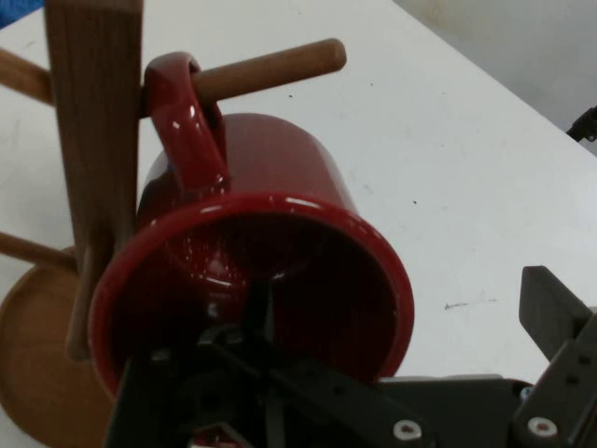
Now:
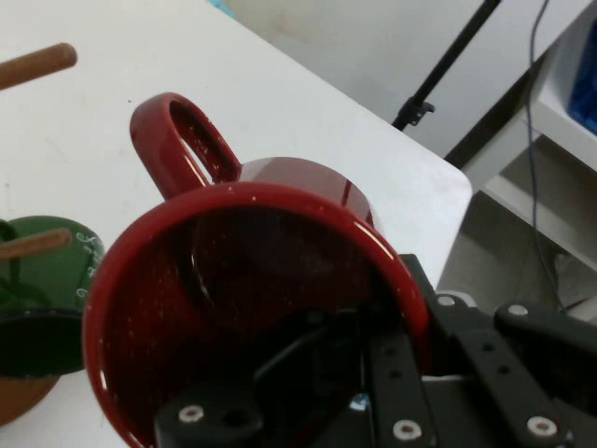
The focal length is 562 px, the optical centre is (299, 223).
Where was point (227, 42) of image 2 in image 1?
[397, 31]
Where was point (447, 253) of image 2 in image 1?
out of view
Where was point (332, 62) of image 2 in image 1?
[492, 56]
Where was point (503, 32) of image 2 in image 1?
out of view
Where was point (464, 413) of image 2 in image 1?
on the gripper
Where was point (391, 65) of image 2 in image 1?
[563, 64]
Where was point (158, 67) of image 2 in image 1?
hidden
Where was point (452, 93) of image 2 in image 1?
out of view
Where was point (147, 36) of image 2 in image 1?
[314, 22]
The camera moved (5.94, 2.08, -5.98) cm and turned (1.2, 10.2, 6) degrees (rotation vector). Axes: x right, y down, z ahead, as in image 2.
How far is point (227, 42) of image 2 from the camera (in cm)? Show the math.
Match in image 1: (397, 31)
Lens distortion: small
Corrected for the turn = (397, 31) rotated by (-1.2, -10.2, -6) degrees = (276, 42)
Shift in x = 276 - 227 = 49 px
Pixels from centre = 276 - 299 = -23 px
Depth = (focal length · move right - pixels from centre · move ahead) / shift = (562 · 5.94 - (-23) · (-5.98)) / 49 = (3338.28 - 137.54) / 49 = 3200.74 / 49 = 65.3 cm
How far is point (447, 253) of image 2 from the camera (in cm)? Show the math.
Match in image 1: out of view, so can't triangulate
Depth ≈ 61.7 cm
